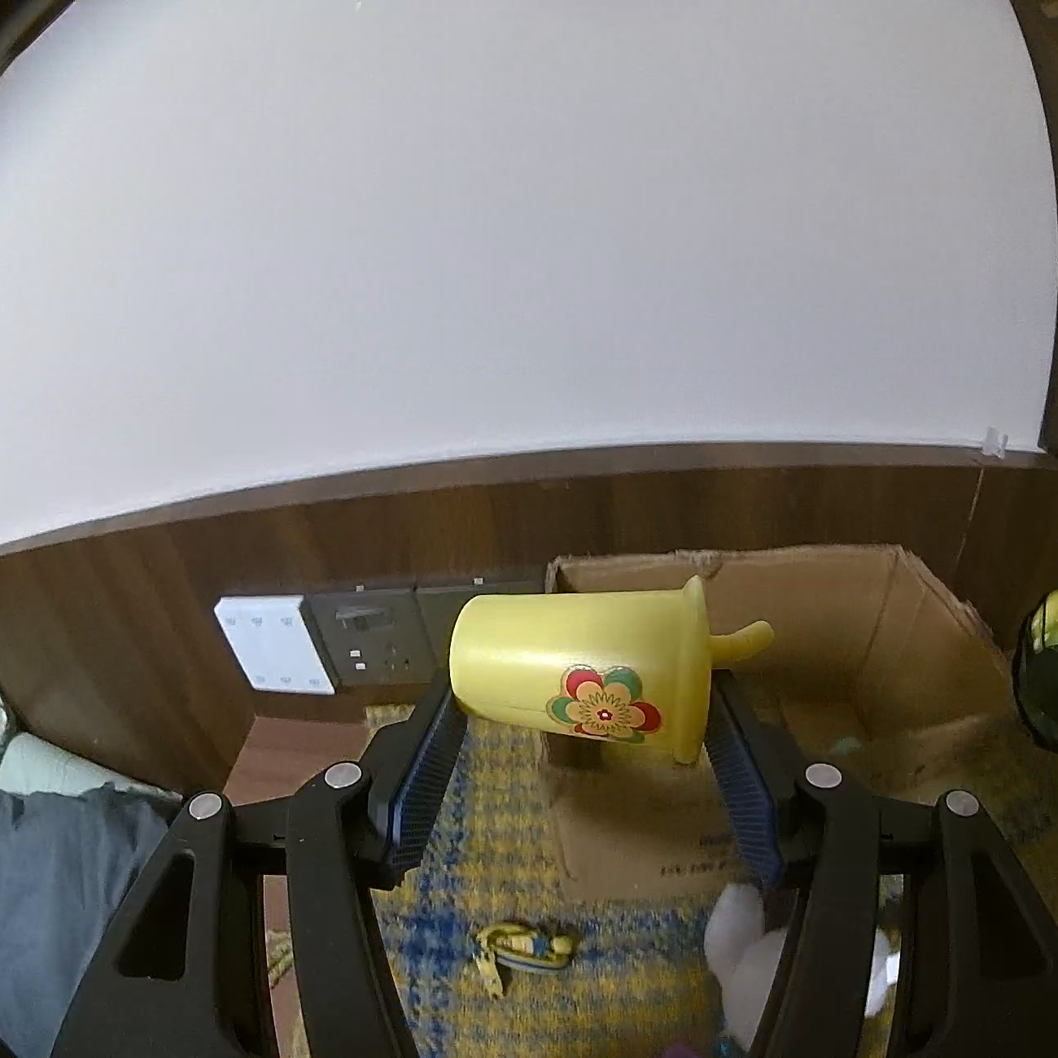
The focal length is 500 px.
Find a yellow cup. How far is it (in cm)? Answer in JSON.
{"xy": [617, 666], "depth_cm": 9.5}
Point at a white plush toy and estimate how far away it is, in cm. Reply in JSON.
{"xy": [743, 956], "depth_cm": 17.6}
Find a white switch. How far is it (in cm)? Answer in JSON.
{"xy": [264, 630], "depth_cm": 31.9}
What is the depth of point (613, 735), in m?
0.098
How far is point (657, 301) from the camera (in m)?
0.273
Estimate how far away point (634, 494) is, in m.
0.289
